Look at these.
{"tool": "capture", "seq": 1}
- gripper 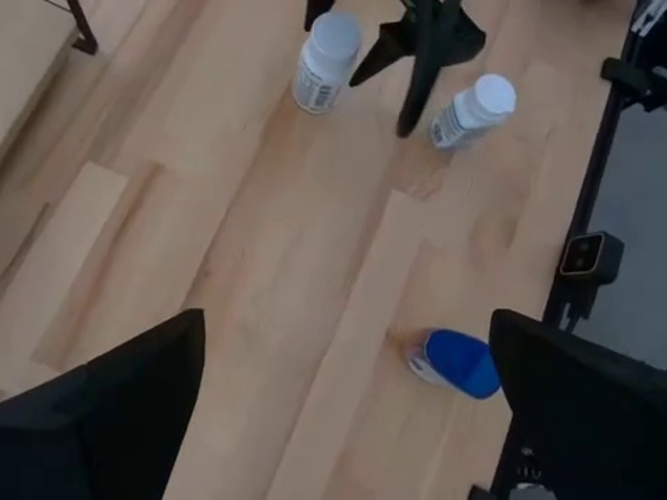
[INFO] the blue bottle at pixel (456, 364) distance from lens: 35.7 centimetres
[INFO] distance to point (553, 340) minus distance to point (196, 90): -34.7 centimetres
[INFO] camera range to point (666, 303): 151.9 centimetres
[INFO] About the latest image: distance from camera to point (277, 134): 44.5 centimetres
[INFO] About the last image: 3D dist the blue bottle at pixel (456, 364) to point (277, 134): 27.0 centimetres
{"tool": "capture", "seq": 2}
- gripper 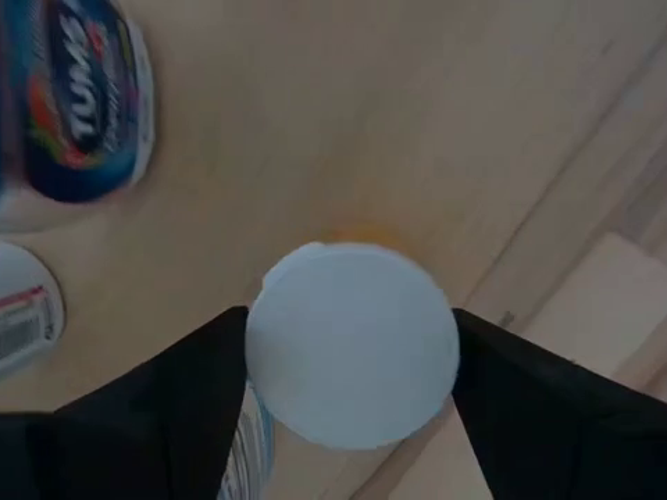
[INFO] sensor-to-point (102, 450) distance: 4.2 centimetres
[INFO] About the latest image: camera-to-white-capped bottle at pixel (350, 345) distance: 9.3 centimetres
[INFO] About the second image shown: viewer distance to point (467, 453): 21.7 centimetres
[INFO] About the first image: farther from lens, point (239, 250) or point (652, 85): point (652, 85)
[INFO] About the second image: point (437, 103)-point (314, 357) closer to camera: point (314, 357)
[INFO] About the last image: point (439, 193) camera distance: 15.2 centimetres
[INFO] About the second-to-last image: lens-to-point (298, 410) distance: 40.6 centimetres
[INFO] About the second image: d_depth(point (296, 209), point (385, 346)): 6.5 centimetres
